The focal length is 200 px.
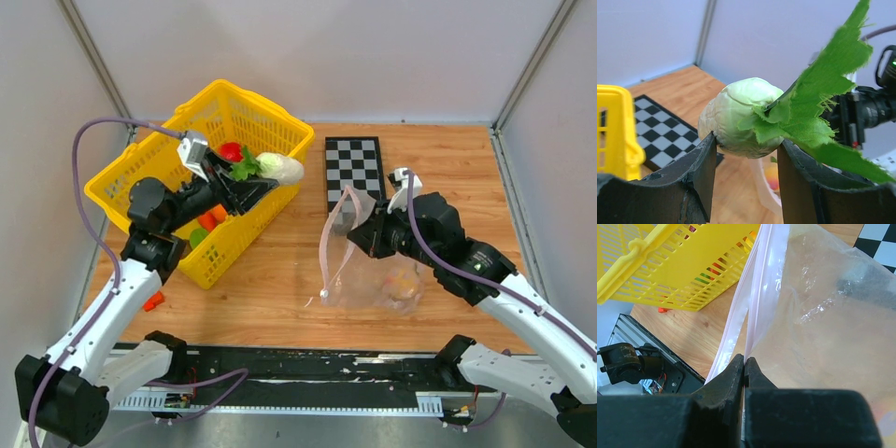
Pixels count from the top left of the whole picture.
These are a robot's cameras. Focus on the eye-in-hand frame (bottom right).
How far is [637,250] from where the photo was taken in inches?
10.76

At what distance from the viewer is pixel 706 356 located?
0.495m

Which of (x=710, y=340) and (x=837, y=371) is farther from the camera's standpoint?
(x=710, y=340)

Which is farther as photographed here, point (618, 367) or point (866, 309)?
point (618, 367)

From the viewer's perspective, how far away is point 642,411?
0.106 feet

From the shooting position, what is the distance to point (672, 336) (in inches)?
22.49

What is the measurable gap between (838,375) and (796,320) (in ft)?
0.375

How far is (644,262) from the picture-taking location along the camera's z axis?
29.8 centimetres

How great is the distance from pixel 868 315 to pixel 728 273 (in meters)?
0.272

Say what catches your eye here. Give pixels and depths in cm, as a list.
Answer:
- pinkish zipper (759, 289): 12.8 cm
- zip-top bag (856, 332): 30.8 cm
- yellow basket (669, 271): 33.7 cm

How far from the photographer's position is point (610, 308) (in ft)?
2.303

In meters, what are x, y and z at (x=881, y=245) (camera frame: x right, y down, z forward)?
(0.208, -0.139, 0.297)

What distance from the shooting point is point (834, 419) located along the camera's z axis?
0.030 metres

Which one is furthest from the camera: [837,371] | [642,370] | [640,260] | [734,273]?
[642,370]

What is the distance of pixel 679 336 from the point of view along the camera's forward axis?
55.6cm

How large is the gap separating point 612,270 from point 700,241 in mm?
133

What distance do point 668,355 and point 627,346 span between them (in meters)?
0.107

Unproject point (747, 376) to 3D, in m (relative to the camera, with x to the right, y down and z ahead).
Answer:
(0.001, 0.021, 0.102)
